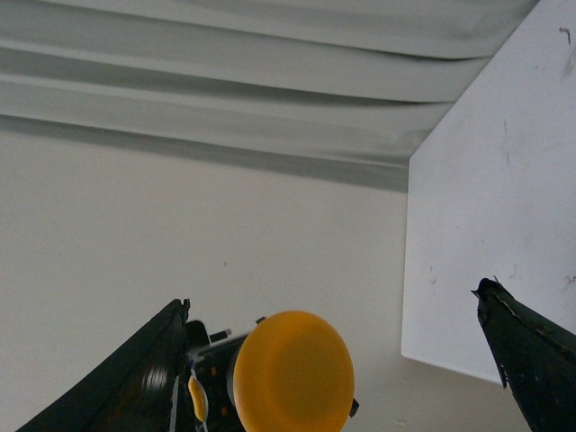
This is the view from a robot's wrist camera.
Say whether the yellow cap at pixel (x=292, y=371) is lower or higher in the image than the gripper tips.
lower
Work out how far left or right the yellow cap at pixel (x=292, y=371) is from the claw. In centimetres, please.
0.7 to the left
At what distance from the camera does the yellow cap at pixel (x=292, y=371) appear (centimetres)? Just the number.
9.7
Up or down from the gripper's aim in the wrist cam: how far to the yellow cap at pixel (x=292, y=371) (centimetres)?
1.5 down
